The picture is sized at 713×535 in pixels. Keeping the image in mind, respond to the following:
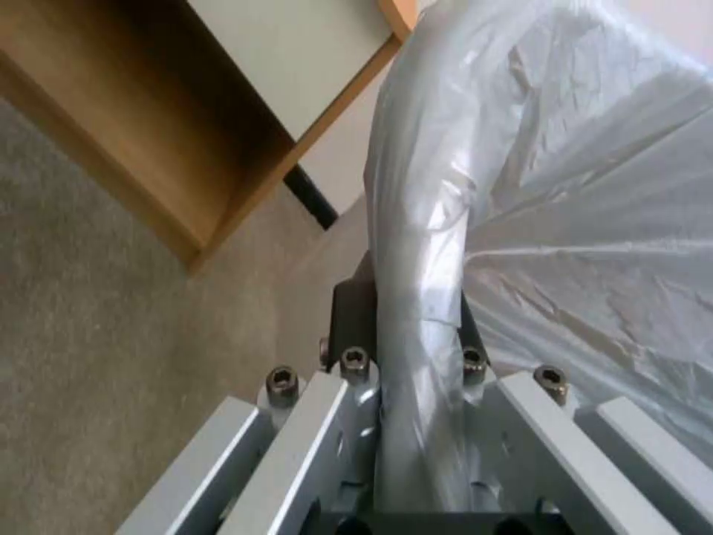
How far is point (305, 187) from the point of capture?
0.858 m

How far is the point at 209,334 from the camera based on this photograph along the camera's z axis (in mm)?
581

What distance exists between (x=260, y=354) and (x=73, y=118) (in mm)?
374

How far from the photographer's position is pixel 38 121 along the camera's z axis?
0.468m

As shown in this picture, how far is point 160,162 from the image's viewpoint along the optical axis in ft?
1.777

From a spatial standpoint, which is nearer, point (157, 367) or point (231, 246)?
point (157, 367)

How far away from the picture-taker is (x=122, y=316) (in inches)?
19.12

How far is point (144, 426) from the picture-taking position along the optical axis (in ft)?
1.526

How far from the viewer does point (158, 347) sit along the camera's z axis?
0.509 m

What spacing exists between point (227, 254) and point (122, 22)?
12.54 inches

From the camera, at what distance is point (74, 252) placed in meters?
0.465

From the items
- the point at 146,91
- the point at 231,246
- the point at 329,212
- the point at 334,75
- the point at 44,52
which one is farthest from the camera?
the point at 329,212

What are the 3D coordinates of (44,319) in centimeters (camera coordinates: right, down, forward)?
(-36.5, 4.7, 42.1)

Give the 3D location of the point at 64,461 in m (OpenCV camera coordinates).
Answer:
(-0.321, 0.161, 0.395)

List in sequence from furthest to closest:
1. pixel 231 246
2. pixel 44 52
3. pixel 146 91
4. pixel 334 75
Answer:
pixel 231 246, pixel 146 91, pixel 44 52, pixel 334 75

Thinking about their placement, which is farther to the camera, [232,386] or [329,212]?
[329,212]

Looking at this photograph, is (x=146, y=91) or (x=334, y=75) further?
(x=146, y=91)

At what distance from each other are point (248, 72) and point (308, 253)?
484 millimetres

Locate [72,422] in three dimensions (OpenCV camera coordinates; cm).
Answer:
(-32.4, 13.4, 41.1)

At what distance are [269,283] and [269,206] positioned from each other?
14.0 centimetres

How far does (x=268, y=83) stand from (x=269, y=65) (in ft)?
0.049

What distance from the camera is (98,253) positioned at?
0.486 m
